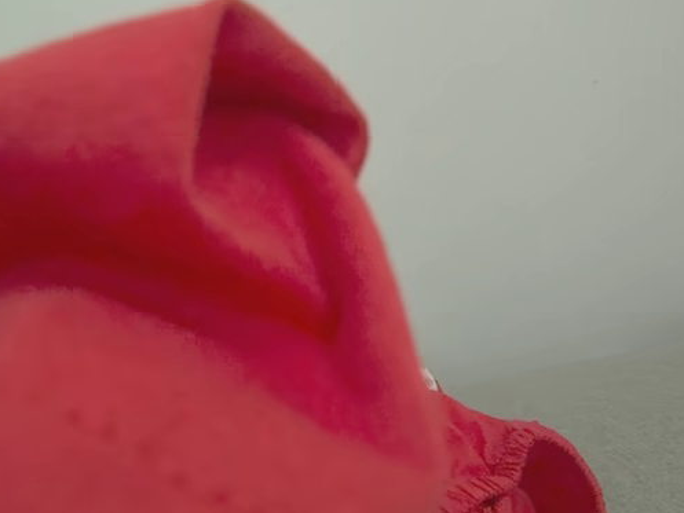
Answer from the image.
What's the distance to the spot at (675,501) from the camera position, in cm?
38.4
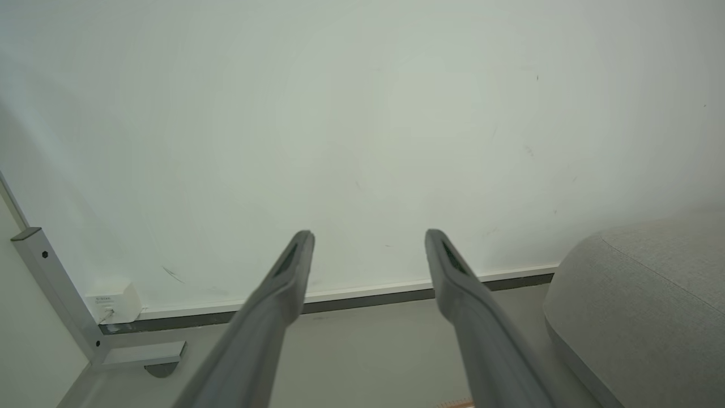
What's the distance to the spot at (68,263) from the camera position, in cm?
61.4
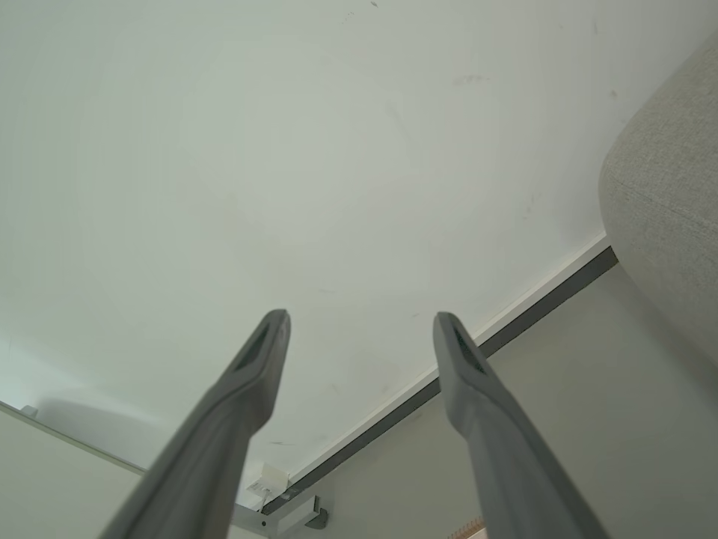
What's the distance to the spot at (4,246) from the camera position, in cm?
70.9
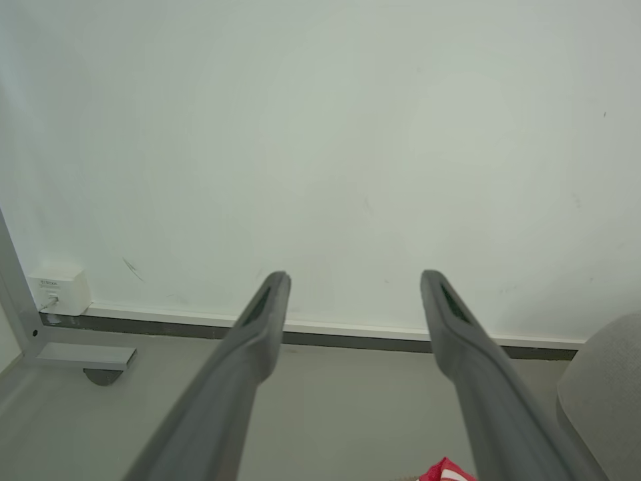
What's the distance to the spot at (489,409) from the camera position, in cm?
6.0
